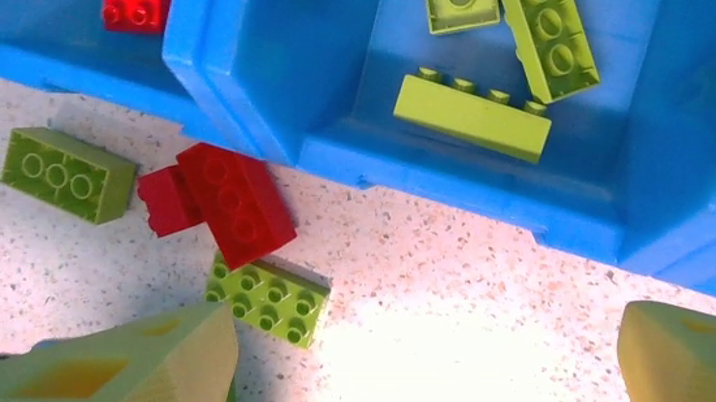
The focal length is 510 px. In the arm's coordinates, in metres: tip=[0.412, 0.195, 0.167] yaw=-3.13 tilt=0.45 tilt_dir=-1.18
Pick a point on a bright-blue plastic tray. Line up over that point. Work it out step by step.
Bright-blue plastic tray: pixel (470, 184)
Going straight down, the gripper lands at: (472, 217)
Error right in the picture: about -0.001 m
Error up in the picture: about 0.013 m
Picture right, in the arm's axes = (cos(yaw), sin(yaw)) = (cos(-3.13), sin(-3.13)) = (-1.000, -0.012)
Picture up, in the arm's axes = (-sin(yaw), cos(yaw)) = (0.012, -1.000)
Move = error right * picture right + error up * picture up = -0.001 * (-1.000, -0.012) + 0.013 * (0.012, -1.000) = (0.001, -0.013) m
New position = tip + move = (0.412, 0.195) + (0.001, -0.013) = (0.413, 0.182) m
Length of the move = sqrt(0.001^2 + (-0.013)^2) = 0.013 m
Lined up already (within 0.02 m)? 0.013 < 0.02, so yes
